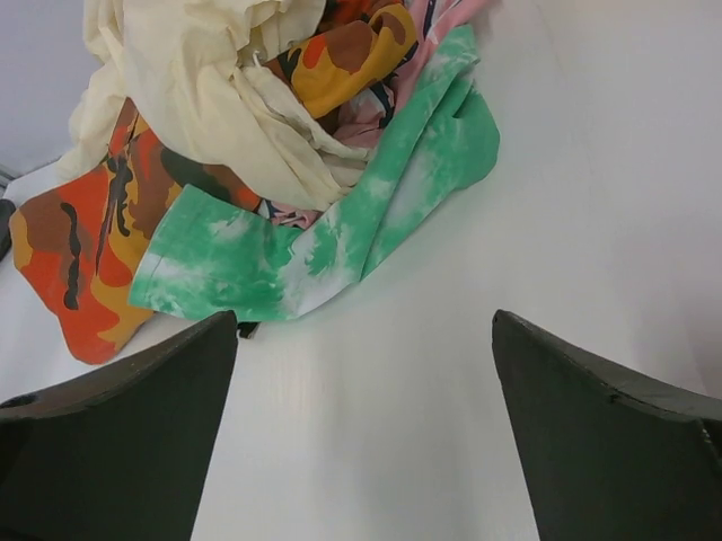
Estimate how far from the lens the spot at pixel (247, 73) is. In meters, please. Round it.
0.31 meters

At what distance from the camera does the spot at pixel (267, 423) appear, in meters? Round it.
0.36 meters

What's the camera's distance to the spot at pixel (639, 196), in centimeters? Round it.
31 centimeters

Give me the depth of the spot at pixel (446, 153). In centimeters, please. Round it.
35 centimeters

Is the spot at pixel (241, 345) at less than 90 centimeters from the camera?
Yes

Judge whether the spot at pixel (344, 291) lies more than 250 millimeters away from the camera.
Yes

